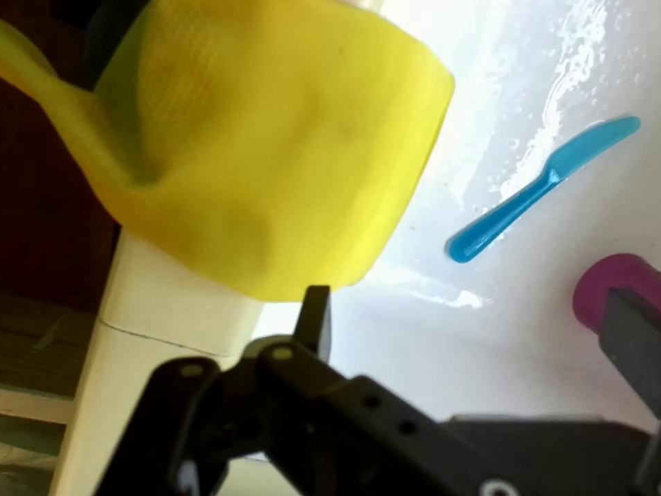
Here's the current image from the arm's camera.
The spot at pixel [86, 67] is farther from the camera than the spot at pixel [230, 353] by 673 mm.
Between the spot at pixel [74, 238] and the draped glove at [283, 152], the one that lies farther from the camera is the spot at pixel [74, 238].
The depth of the spot at pixel [546, 70] is 345 mm.
Relative to the camera, the spot at pixel [394, 124] is deeper than the spot at pixel [511, 443] by 98 mm.
The depth of the spot at pixel [323, 337] is 137 mm.
The draped glove at [283, 152] and the spot at pixel [394, 124] are 46 mm apart.
